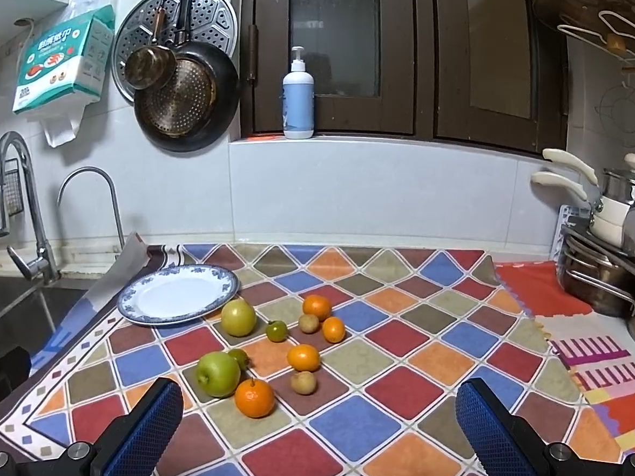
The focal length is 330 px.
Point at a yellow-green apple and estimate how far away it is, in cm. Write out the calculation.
Location: (237, 317)
Endpoints: (224, 306), (251, 334)
Span in pixels = √((251 - 224)² + (334 - 306)²) = 39 px
Physical span ≈ 5.2 cm
Distance = focal length × physical span / span in pixels = 330 × 5.2 / 39 = 44.0 cm
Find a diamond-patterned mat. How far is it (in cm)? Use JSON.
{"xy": [396, 395], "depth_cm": 34.6}
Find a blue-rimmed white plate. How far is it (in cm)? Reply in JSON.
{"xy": [178, 294], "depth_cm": 55.0}
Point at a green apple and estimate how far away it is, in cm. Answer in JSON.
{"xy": [218, 374], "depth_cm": 32.5}
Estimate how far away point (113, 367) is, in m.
0.367
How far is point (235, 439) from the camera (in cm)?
28.9
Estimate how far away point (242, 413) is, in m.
0.320
